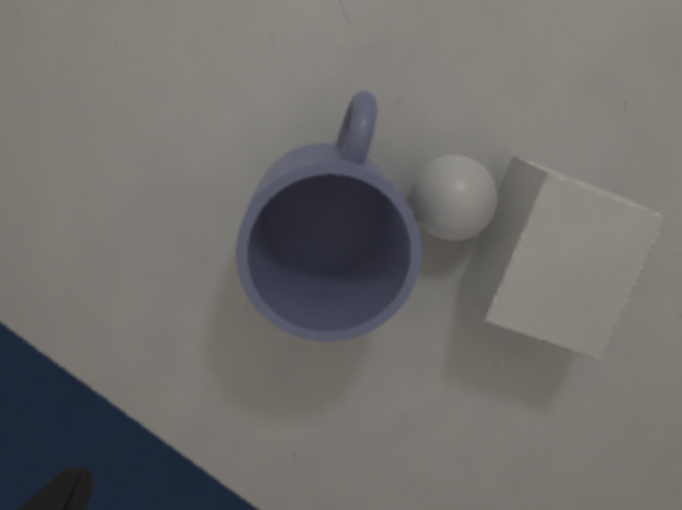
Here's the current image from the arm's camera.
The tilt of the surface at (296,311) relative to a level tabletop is 89 degrees.
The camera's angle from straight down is 17 degrees.
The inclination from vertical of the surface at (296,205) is 90 degrees.
